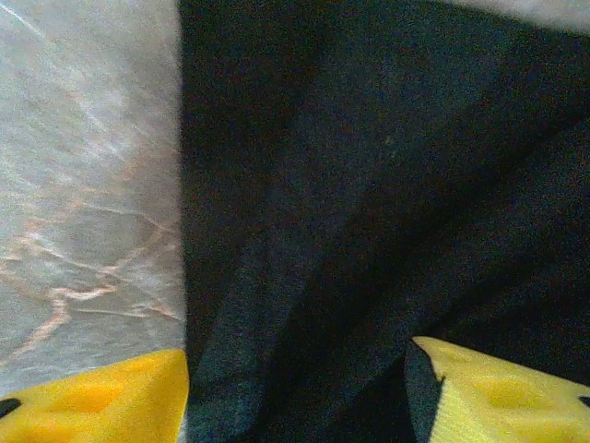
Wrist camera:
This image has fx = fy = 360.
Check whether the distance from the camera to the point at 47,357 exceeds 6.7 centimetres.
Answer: yes
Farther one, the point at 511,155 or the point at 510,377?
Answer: the point at 511,155
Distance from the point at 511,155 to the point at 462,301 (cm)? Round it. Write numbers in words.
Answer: five centimetres
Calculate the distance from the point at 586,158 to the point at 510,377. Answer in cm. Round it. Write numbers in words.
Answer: seven centimetres
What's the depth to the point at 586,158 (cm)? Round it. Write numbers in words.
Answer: ten centimetres
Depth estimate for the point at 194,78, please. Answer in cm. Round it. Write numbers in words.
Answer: eight centimetres
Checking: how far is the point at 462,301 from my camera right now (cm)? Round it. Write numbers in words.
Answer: eleven centimetres
